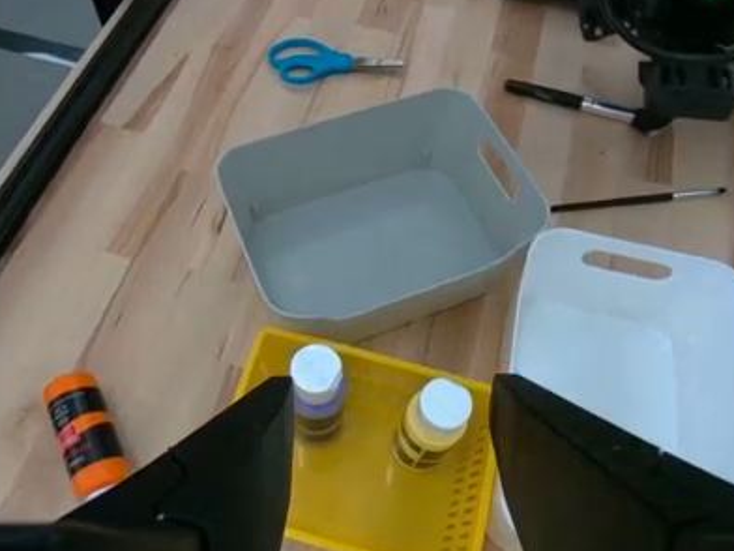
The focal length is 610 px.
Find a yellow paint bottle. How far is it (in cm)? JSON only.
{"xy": [437, 418], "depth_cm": 30.5}
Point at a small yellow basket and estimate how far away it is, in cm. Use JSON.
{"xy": [390, 516], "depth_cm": 37.7}
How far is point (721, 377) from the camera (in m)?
0.375
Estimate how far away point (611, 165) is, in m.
0.517
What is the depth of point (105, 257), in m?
0.462
